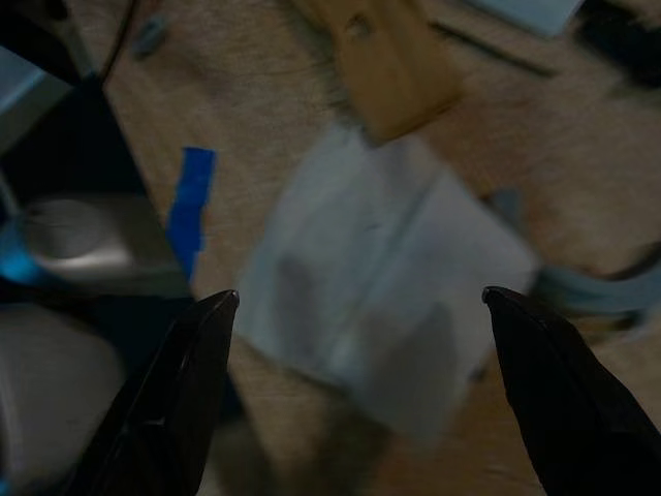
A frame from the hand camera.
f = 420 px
From the camera, how far is point <212, 78>?
=> about 207 millimeters
dist point <632, 420> to point <389, 215>?
=> about 99 millimeters
Report the depth value at point <389, 215>.
=> about 153 millimeters
